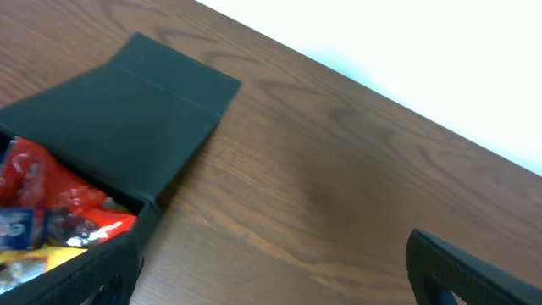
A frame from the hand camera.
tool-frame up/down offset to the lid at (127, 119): down 3.8 centimeters
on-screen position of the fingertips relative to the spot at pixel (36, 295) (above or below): above
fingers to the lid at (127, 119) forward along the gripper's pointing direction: 26.5 centimeters
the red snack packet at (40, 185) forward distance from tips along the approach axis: 17.0 centimeters
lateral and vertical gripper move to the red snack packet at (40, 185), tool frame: left 23.9 centimeters, then down 7.9 centimeters
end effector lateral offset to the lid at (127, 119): left 18.4 centimeters
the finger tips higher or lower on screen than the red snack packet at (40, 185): lower
